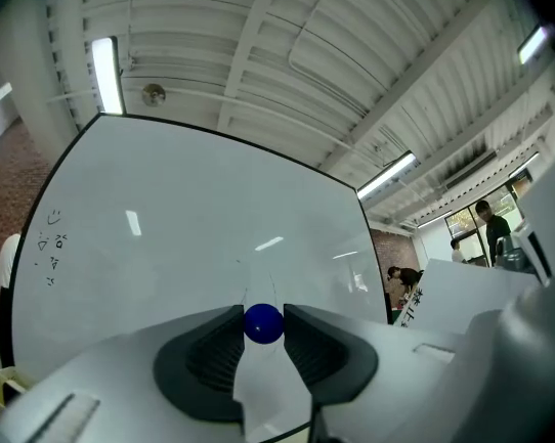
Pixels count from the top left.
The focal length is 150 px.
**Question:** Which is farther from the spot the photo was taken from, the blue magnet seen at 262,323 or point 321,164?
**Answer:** Point 321,164.

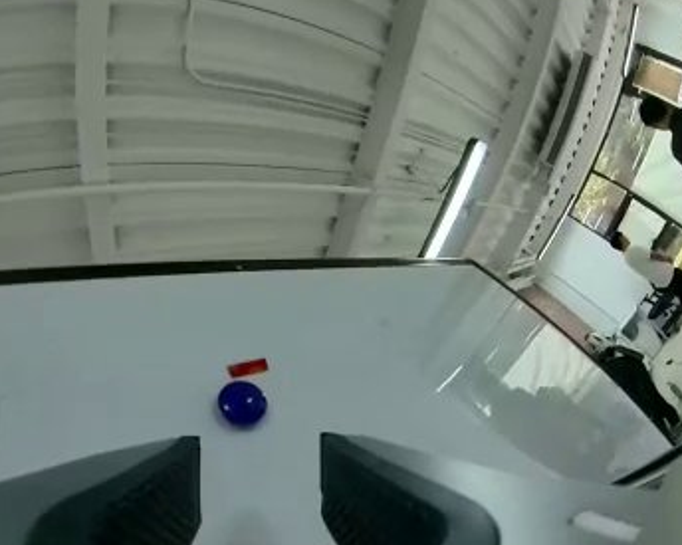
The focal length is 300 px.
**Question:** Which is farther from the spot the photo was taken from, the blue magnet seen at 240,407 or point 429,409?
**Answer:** Point 429,409.

